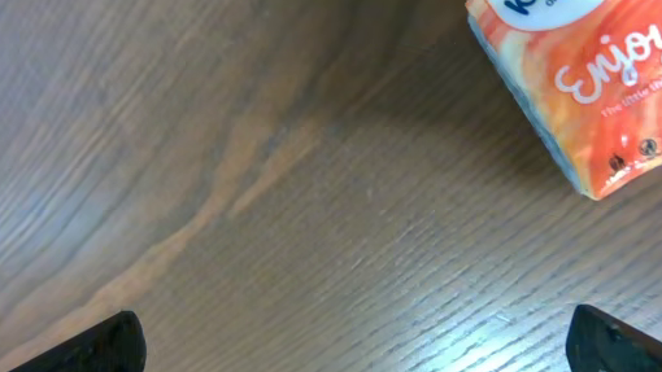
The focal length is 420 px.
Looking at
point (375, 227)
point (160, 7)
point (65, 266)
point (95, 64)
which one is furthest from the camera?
point (65, 266)

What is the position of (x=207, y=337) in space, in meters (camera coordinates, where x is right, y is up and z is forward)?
(-0.063, -0.078, 0.217)

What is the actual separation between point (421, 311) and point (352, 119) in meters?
0.08

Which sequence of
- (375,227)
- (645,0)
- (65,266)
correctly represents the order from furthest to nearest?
(65,266) → (375,227) → (645,0)

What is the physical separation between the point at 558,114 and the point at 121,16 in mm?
214

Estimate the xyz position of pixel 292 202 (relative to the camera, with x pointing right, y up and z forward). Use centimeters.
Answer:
(-1.7, -0.8, 19.1)

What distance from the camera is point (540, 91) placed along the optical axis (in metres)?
0.12

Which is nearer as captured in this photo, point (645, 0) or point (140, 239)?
point (645, 0)

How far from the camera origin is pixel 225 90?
0.20 metres

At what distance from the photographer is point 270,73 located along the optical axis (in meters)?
0.19

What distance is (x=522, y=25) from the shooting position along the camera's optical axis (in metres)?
0.12

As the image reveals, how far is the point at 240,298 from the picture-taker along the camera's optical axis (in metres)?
0.21

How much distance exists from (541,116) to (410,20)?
0.07 metres

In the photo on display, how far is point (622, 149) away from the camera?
0.11 meters

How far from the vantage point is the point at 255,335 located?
0.20 metres

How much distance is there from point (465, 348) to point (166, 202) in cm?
15.9

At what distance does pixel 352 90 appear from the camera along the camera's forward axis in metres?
0.17

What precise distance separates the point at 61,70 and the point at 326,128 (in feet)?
0.55

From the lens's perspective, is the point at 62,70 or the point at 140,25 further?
the point at 62,70

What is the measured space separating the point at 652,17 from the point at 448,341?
0.421ft

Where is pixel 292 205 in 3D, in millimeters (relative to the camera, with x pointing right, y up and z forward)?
(-17, -9, 191)

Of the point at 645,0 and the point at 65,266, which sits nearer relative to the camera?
the point at 645,0

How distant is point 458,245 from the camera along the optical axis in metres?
0.16
